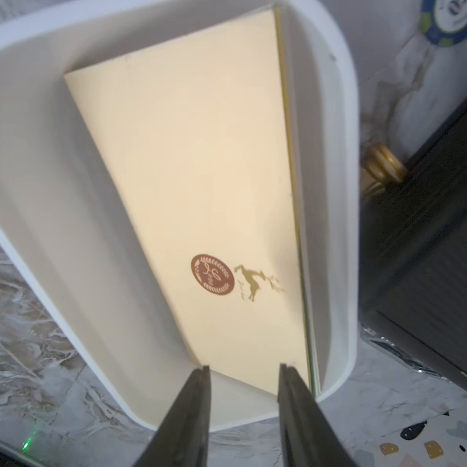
1. Splitting the photo down the middle, which half would be safe to throw away if the part of the single white storage box seen at (10,181) is needed, left or right?
right
2. Moving the single white storage box seen at (10,181) away from the photo's centre by pulling: which side is the puller on, left or right?
left
